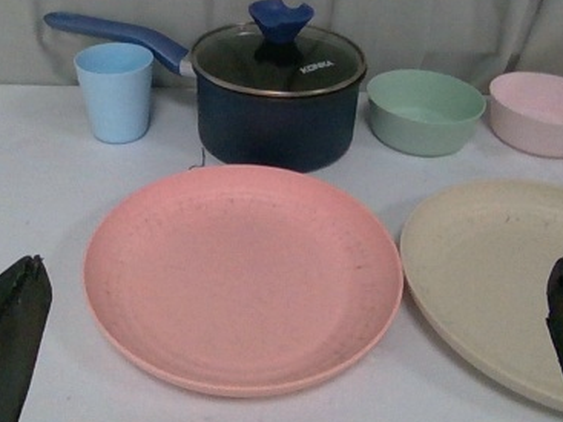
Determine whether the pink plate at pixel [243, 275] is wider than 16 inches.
Nope.
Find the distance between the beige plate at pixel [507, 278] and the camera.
Around 17.9 inches.
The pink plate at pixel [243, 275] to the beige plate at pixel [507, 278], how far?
Around 7.8 inches.
